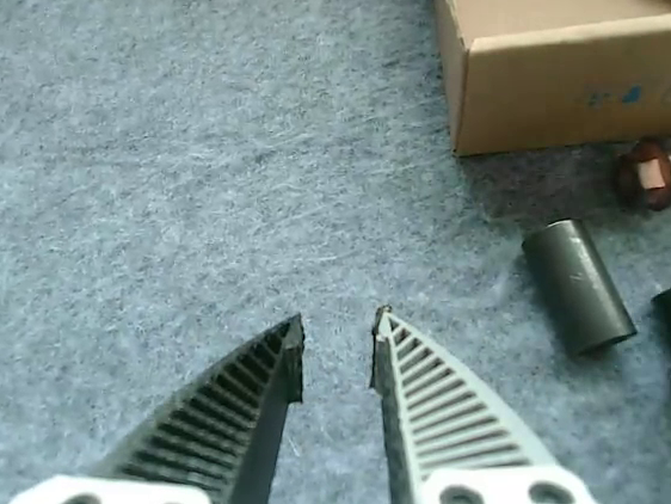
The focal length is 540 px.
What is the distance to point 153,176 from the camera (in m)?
0.198

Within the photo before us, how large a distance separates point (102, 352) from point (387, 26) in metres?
0.154

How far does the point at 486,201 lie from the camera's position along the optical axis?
6.76 inches

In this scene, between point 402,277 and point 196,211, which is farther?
point 196,211

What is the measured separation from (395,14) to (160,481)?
0.182m

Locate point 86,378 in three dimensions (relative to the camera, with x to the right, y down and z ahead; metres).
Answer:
(-0.080, 0.041, 0.175)

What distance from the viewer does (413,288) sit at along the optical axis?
0.166 m

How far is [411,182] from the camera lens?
0.586 feet

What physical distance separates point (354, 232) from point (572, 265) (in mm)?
66

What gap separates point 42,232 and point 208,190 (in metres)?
0.064

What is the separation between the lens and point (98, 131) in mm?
210

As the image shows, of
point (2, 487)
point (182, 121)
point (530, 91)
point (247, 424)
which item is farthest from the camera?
point (182, 121)

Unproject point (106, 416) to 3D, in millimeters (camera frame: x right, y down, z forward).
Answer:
(-71, 51, 170)

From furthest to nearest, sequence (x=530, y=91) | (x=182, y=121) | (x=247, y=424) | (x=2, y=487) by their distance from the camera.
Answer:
1. (x=182, y=121)
2. (x=2, y=487)
3. (x=530, y=91)
4. (x=247, y=424)

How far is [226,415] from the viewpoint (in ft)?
0.313

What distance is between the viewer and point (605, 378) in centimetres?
14.8

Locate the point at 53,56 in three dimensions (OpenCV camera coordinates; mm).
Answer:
(-120, -83, 229)

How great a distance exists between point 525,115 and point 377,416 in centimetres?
9.6

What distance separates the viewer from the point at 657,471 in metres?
0.138

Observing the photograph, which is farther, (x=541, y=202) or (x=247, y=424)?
(x=541, y=202)

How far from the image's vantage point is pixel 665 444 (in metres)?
0.140

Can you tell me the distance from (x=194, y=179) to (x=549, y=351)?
13.1 centimetres

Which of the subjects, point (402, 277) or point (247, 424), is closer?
point (247, 424)
